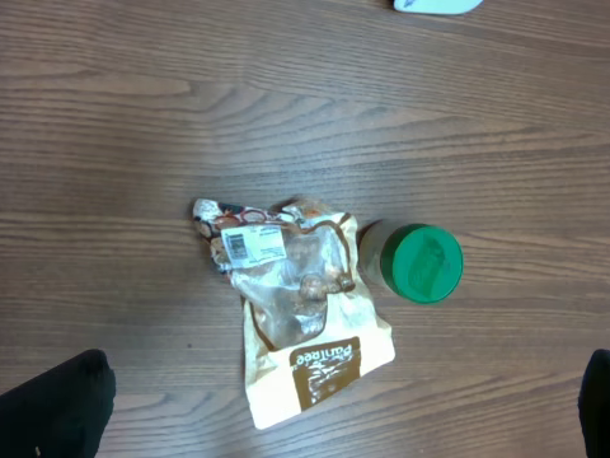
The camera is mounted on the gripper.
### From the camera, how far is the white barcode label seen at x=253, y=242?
34.8 cm

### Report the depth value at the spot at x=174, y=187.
37.3 cm

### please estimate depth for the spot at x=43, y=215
35.5 cm

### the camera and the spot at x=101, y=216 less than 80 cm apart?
yes

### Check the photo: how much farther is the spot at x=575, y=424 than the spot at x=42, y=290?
12.8 cm

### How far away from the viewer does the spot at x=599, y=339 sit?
48.5 cm

